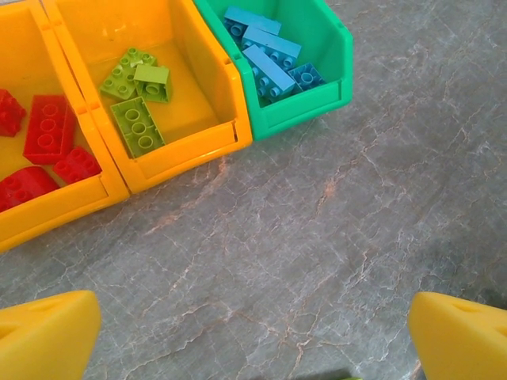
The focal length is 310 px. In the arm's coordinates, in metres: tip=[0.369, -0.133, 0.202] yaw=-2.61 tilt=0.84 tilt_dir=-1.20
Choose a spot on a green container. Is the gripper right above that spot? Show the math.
Green container: at (310, 24)
Going straight down, the gripper lands at: (218, 311)
Error right in the image ≈ 0.084 m
Error up in the image ≈ 0.279 m
Image right, in the arm's axes = (cos(yaw), sin(yaw)) = (cos(-2.61), sin(-2.61)) = (-0.862, -0.507)
Image up, in the arm's axes = (-sin(yaw), cos(yaw)) = (0.507, -0.862)
Move = error right × image right + error up × image up = 0.084 × (-0.862, -0.507) + 0.279 × (0.507, -0.862) = (0.069, -0.283) m
Target = tip + move = (0.369, -0.133) + (0.069, -0.283) = (0.438, -0.416) m
Length of the move = √(0.069² + (-0.283)²) = 0.291 m
Lined up (within 0.02 m)? 0.291 ≥ 0.02, so no
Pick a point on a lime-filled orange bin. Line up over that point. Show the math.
Lime-filled orange bin: at (219, 114)
Going straight down, the gripper lands at: (218, 311)
Error right in the image ≈ -0.007 m
Error up in the image ≈ 0.192 m
Image right, in the arm's axes = (cos(yaw), sin(yaw)) = (cos(-2.61), sin(-2.61)) = (-0.862, -0.507)
Image up, in the arm's axes = (-sin(yaw), cos(yaw)) = (0.507, -0.862)
Move = error right × image right + error up × image up = -0.007 × (-0.862, -0.507) + 0.192 × (0.507, -0.862) = (0.103, -0.162) m
Target = tip + move = (0.369, -0.133) + (0.103, -0.162) = (0.472, -0.295) m
Length of the move = √(0.103² + (-0.162)²) = 0.192 m
Already lined up (within 0.02 m)? 0.192 ≥ 0.02, so no
